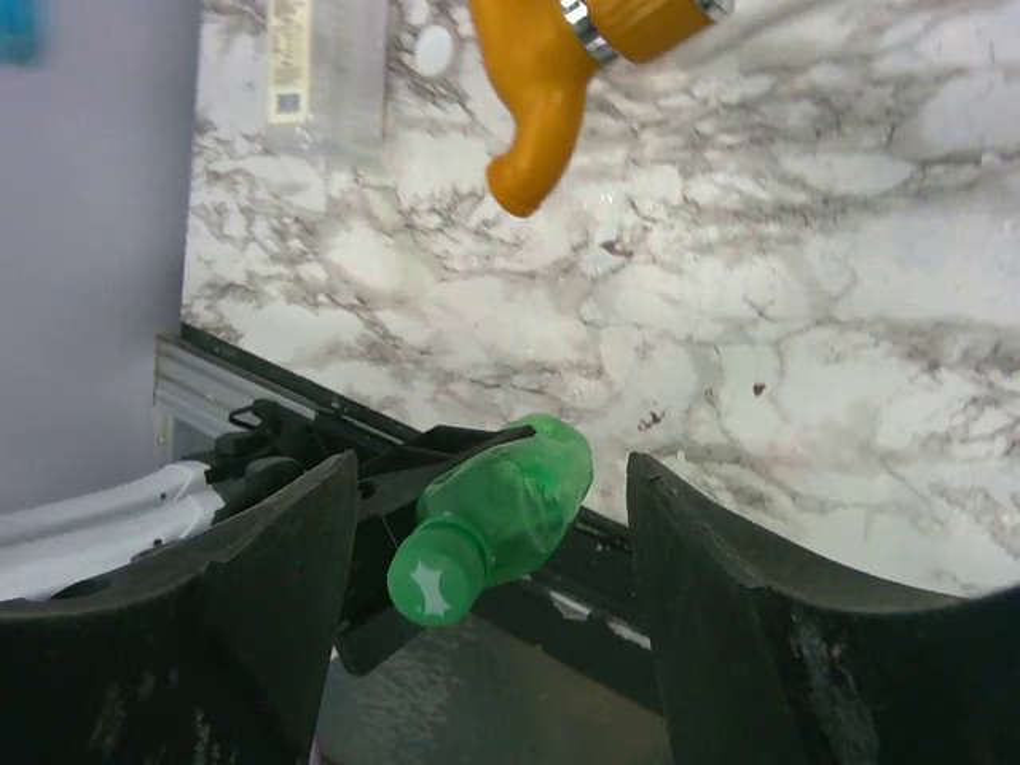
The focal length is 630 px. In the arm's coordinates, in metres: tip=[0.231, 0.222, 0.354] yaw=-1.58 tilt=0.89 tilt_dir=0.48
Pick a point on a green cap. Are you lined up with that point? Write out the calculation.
Green cap: pixel (437, 569)
Where the gripper would land if lowered straight down: (748, 364)
Gap right in the picture ≈ -0.040 m
Gap up in the picture ≈ -0.043 m
Picture right, in the arm's axes = (cos(yaw), sin(yaw)) = (cos(-1.58), sin(-1.58)) = (-0.009, -1.000)
Picture up, in the arm's axes = (-sin(yaw), cos(yaw)) = (1.000, -0.009)
Move = gap right × picture right + gap up × picture up = -0.040 × (-0.009, -1.000) + (-0.043) × (1.000, -0.009) = (-0.043, 0.040) m
New position = tip + move = (0.231, 0.222) + (-0.043, 0.040) = (0.188, 0.262) m
Distance to move = √((-0.043)² + 0.040²) = 0.059 m
Lined up (within 0.02 m)? 0.059 ≥ 0.02, so no
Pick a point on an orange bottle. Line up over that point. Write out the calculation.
Orange bottle: pixel (544, 47)
Where the gripper would land if lowered straight down: (748, 364)
Gap right in the picture ≈ -0.001 m
Gap up in the picture ≈ 0.108 m
Picture right, in the arm's axes = (cos(yaw), sin(yaw)) = (cos(-1.58), sin(-1.58)) = (-0.009, -1.000)
Picture up, in the arm's axes = (-sin(yaw), cos(yaw)) = (1.000, -0.009)
Move = gap right × picture right + gap up × picture up = -0.001 × (-0.009, -1.000) + 0.108 × (1.000, -0.009) = (0.108, 0.000) m
New position = tip + move = (0.231, 0.222) + (0.108, 0.000) = (0.339, 0.222) m
Distance to move = √(0.108² + 0.000²) = 0.108 m
Already lined up (within 0.02 m)? 0.108 ≥ 0.02, so no
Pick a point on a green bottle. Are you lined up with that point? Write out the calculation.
Green bottle: pixel (498, 513)
Where the gripper would land if lowered straight down: (748, 364)
Gap right in the picture ≈ -0.041 m
Gap up in the picture ≈ -0.036 m
Picture right, in the arm's axes = (cos(yaw), sin(yaw)) = (cos(-1.58), sin(-1.58)) = (-0.009, -1.000)
Picture up, in the arm's axes = (-sin(yaw), cos(yaw)) = (1.000, -0.009)
Move = gap right × picture right + gap up × picture up = -0.041 × (-0.009, -1.000) + (-0.036) × (1.000, -0.009) = (-0.036, 0.041) m
New position = tip + move = (0.231, 0.222) + (-0.036, 0.041) = (0.195, 0.263) m
Distance to move = √((-0.036)² + 0.041²) = 0.055 m
Lined up (within 0.02 m)? 0.055 ≥ 0.02, so no
